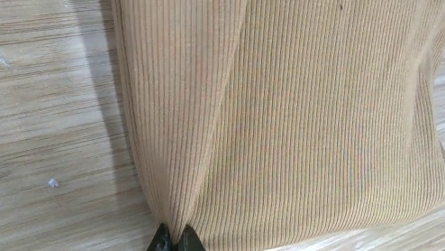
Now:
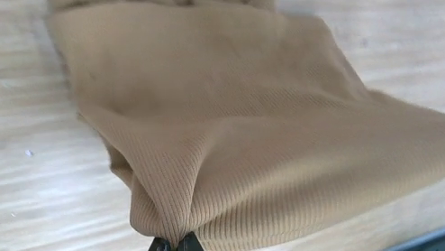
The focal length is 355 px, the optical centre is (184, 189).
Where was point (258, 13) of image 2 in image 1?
out of view
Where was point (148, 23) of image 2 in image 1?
out of view
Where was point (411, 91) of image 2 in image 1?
out of view
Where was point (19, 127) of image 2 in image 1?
[32, 138]
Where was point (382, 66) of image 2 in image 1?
out of view
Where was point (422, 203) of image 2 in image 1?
out of view
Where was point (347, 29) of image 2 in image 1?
out of view
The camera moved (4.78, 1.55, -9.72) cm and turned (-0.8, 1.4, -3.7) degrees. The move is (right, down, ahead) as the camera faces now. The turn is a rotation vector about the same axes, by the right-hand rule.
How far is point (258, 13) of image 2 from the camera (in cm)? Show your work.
In image 1: out of view, so can't triangulate
Depth by eye ≈ 24.1 cm
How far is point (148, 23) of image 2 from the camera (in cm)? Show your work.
In image 1: out of view, so can't triangulate
Depth by eye ≈ 21.6 cm
